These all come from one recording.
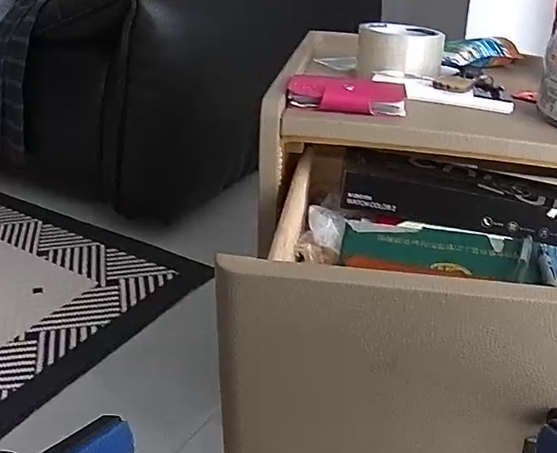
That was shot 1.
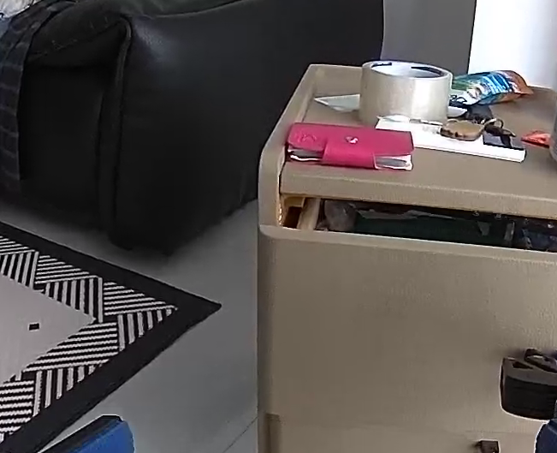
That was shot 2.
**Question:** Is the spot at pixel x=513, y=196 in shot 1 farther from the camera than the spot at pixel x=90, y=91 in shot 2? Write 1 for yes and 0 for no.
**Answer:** 0

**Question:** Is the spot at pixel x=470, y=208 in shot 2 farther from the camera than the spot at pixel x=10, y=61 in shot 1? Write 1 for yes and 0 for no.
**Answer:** 0

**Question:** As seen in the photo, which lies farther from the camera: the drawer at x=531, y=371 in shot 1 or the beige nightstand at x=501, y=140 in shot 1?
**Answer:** the beige nightstand

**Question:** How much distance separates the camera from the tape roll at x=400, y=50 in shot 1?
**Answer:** 616 mm

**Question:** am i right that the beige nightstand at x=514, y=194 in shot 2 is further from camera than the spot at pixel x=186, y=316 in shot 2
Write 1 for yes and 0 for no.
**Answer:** 0

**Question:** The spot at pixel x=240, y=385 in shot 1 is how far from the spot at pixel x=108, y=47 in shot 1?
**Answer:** 905 mm

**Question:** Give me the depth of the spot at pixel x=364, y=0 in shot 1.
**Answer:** 1690 mm

